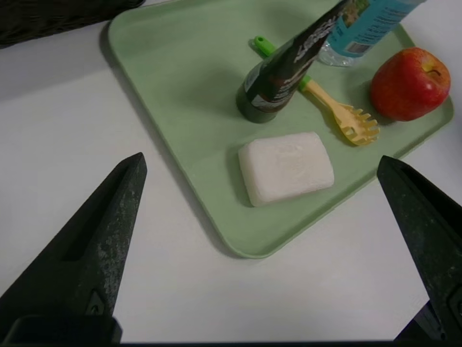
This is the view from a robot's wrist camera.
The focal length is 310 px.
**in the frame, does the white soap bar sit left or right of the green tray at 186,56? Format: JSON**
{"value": "right"}

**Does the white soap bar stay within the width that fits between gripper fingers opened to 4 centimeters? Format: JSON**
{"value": false}

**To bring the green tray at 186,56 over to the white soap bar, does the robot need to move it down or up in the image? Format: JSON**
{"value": "down"}

